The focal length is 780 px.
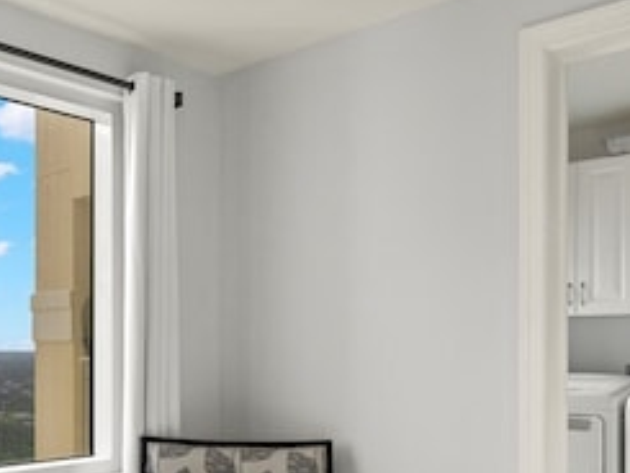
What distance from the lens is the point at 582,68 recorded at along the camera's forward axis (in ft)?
12.4

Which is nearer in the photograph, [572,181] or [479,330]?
[479,330]

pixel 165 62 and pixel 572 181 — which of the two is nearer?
pixel 165 62

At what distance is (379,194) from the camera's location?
3.20m

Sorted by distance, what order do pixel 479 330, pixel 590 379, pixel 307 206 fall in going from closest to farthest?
pixel 479 330, pixel 307 206, pixel 590 379

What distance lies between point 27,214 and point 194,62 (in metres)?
1.04

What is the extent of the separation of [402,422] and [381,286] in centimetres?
54

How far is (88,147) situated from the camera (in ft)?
11.0

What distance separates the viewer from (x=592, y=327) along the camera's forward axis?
4.62m

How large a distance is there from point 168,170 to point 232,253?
0.56 m

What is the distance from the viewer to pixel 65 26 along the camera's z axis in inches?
122

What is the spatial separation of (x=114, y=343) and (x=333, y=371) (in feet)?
3.06

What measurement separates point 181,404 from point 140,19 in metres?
1.60

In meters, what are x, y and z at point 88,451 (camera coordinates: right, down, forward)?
(-0.98, 0.92, 3.15)

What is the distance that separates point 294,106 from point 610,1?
4.25 feet

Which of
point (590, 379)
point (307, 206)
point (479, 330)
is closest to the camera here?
point (479, 330)

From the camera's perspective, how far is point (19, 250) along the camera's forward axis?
3.06 metres

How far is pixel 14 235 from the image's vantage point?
3.05 metres

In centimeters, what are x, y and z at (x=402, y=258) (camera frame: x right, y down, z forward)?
(32, 10, 311)

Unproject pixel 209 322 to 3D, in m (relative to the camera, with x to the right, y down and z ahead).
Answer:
(-0.50, 0.41, 3.57)

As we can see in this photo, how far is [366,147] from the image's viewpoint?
129 inches

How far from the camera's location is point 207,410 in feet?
11.4
